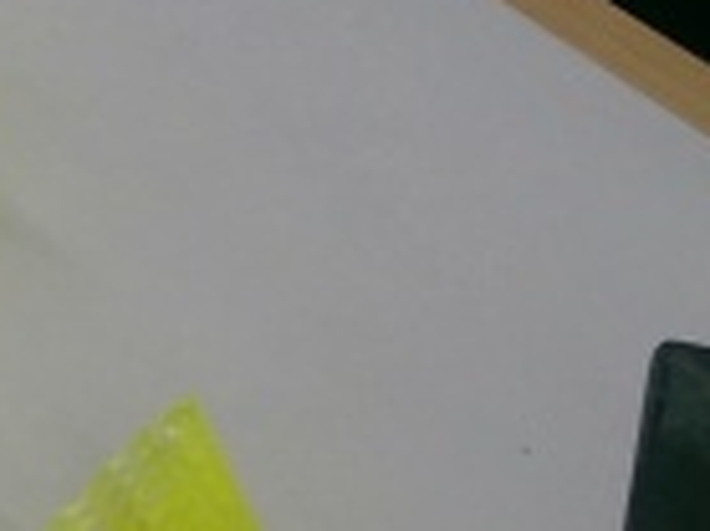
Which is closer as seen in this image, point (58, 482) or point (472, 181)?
point (58, 482)

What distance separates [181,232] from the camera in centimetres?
25.7

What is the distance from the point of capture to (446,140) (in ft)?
1.078

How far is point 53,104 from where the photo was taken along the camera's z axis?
0.272 m

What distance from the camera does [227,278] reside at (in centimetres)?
25.2

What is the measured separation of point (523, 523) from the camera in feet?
0.774

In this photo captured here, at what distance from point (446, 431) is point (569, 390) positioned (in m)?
0.040

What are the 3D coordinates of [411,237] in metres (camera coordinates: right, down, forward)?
(0.013, -0.007, 0.290)

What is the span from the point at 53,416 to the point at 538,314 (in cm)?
13.2

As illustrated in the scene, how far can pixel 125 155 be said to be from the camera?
10.53 inches

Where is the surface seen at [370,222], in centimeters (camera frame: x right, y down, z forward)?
(0.3, -1.1, 28.7)

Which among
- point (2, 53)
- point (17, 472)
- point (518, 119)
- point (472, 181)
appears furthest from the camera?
point (518, 119)

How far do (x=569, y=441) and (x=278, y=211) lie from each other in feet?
0.281

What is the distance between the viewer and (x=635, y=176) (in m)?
0.352

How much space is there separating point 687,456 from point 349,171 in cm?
21.3

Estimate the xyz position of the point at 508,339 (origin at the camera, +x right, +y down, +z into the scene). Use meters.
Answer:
(0.035, 0.018, 0.276)

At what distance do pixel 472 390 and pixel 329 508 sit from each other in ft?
0.178

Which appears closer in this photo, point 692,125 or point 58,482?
point 58,482

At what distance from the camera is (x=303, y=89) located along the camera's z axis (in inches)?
12.58

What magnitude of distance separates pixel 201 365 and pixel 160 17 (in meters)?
0.129

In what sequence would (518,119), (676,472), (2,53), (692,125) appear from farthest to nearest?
1. (692,125)
2. (518,119)
3. (2,53)
4. (676,472)

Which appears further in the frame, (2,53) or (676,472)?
(2,53)

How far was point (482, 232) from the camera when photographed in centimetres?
30.3
